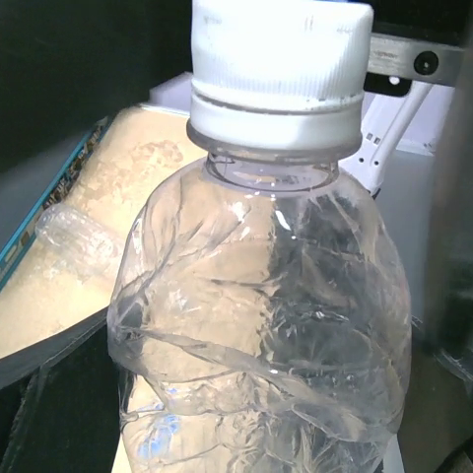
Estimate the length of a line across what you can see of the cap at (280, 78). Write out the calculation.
Actual size ≈ 3.7 cm
Endpoints: (193, 76), (363, 81)
Size in the image = √((363 - 193)² + (81 - 76)²) = 170 px
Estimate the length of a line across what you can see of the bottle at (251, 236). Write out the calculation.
Actual size ≈ 6.8 cm
Endpoints: (129, 236), (387, 236)
Size in the image = 387 - 129 = 258 px
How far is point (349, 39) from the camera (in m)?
0.084
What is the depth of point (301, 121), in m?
0.090
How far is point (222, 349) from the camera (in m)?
0.101
